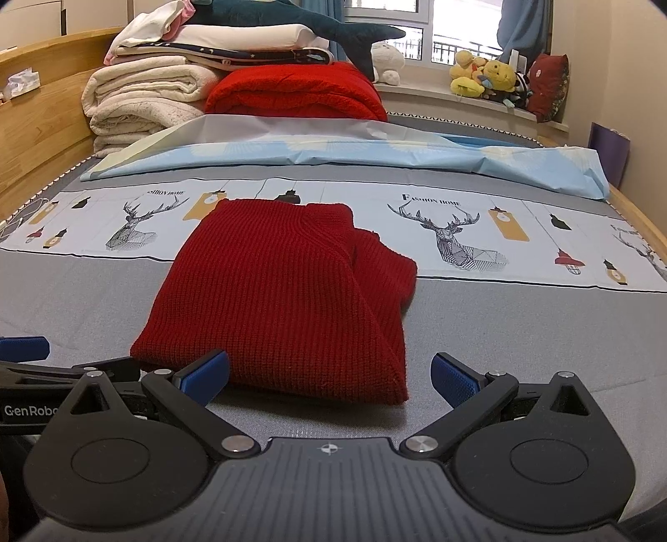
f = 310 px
Q: I need to know: is pixel <219, 241> nearer the camera than pixel <143, 468> is?
A) Yes B) No
A: B
Q: nearer the camera? pixel <397, 371> or pixel <373, 212>
A) pixel <373, 212> B) pixel <397, 371>
A: B
Q: So how far away from us is pixel <209, 224> in this picture?
A) 65.1 cm B) 37.4 cm
A: B
Q: How much distance separates the camera from pixel <482, 86>?
A) 195.7 cm B) 111.3 cm
A: B
Q: What's the range from the camera to pixel <124, 201>?
A) 61.7 cm B) 127.7 cm
A: A
